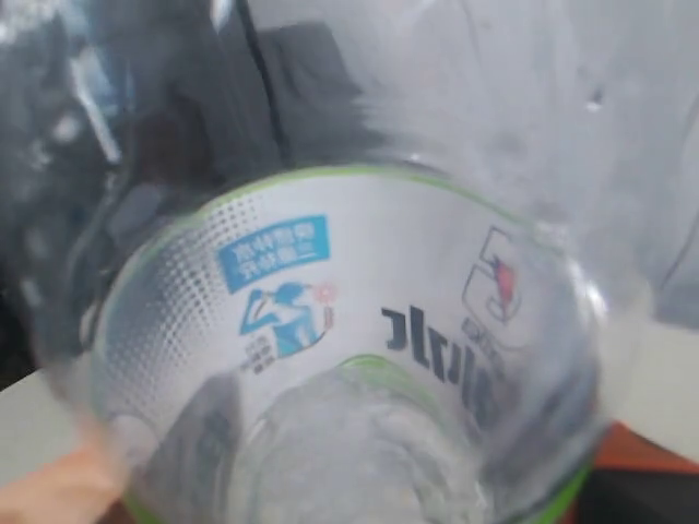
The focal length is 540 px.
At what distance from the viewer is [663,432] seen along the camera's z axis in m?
0.42
